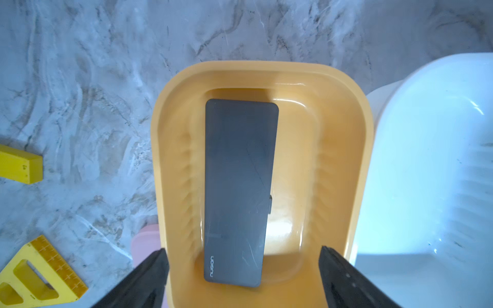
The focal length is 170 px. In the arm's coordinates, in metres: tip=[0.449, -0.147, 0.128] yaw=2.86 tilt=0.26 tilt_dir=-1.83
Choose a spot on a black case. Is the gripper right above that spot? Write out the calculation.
Black case: at (237, 192)
Spot straight below the gripper: (244, 196)
Offset right in the image ≈ -0.006 m
Offset up in the image ≈ 0.004 m
Image right, in the arm's axes = (cos(yaw), sin(yaw)) = (cos(2.86), sin(2.86)) = (-0.961, 0.278)
Image up, in the arm's axes = (-sin(yaw), cos(yaw)) = (-0.278, -0.961)
Move = offset right × image right + offset up × image up = -0.006 × (-0.961, 0.278) + 0.004 × (-0.278, -0.961) = (0.005, -0.006) m
New position = tip + move = (0.449, -0.147) + (0.005, -0.006) = (0.454, -0.153) m
Distance to move = √(0.005² + (-0.006)²) = 0.008 m
Lined up (within 0.02 m)? 0.008 < 0.02, so yes
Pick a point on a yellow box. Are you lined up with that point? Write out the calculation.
Yellow box: at (357, 160)
Spot straight below the gripper: (244, 196)
Offset right in the image ≈ 0.085 m
Offset up in the image ≈ 0.042 m
Image right, in the arm's axes = (cos(yaw), sin(yaw)) = (cos(2.86), sin(2.86)) = (-0.961, 0.278)
Image up, in the arm's axes = (-sin(yaw), cos(yaw)) = (-0.278, -0.961)
Move = offset right × image right + offset up × image up = 0.085 × (-0.961, 0.278) + 0.042 × (-0.278, -0.961) = (-0.093, -0.017) m
New position = tip + move = (0.449, -0.147) + (-0.093, -0.017) = (0.356, -0.164) m
Distance to move = √((-0.093)² + (-0.017)²) = 0.095 m
Lined up (within 0.02 m)? 0.095 ≥ 0.02, so no
